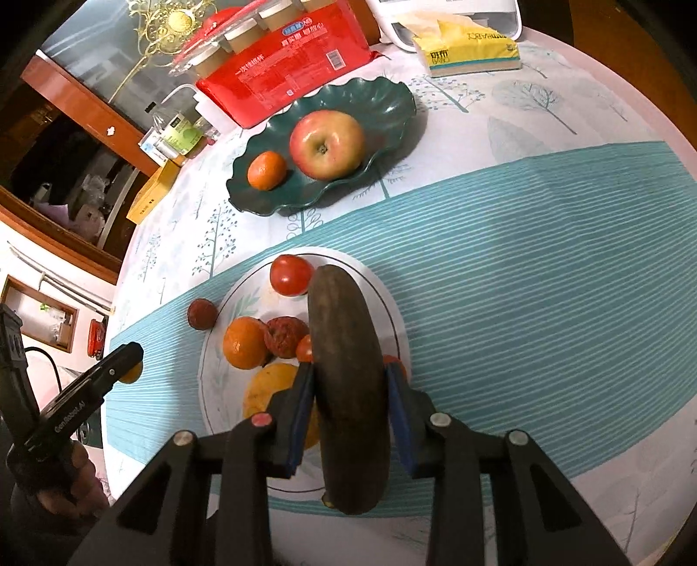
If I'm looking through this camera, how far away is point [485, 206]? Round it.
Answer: Close to 17cm.
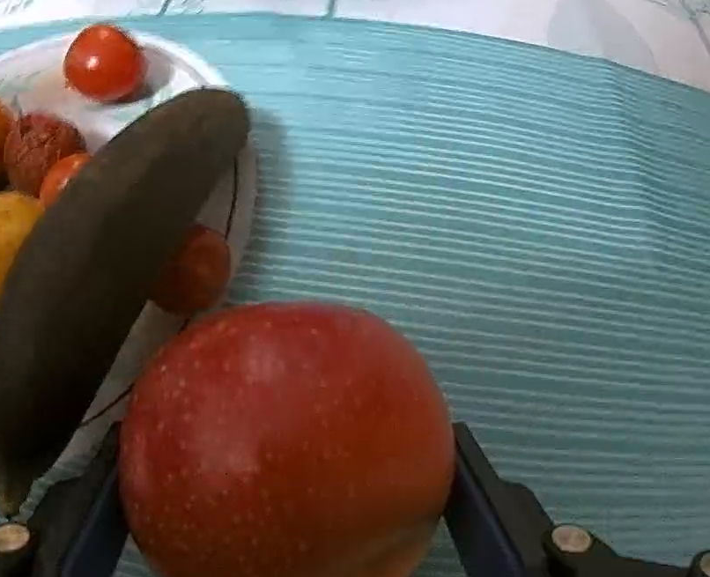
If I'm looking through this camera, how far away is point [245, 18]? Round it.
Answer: Close to 22cm.
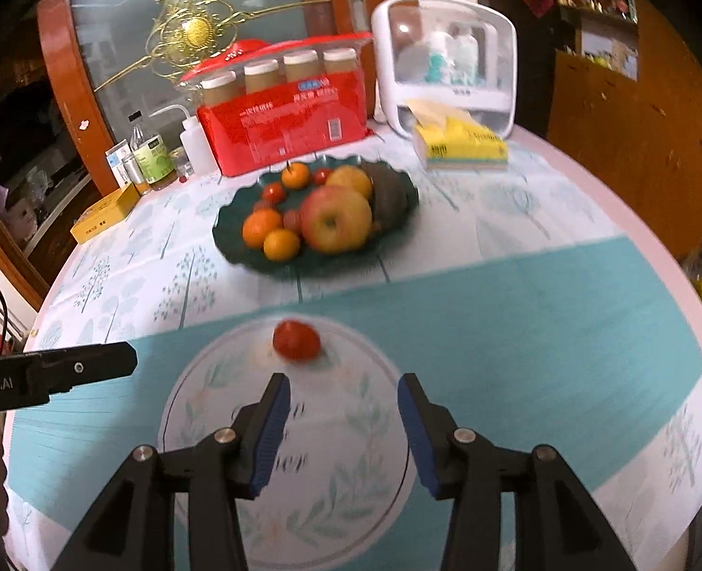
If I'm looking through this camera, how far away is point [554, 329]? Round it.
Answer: Close to 20cm.
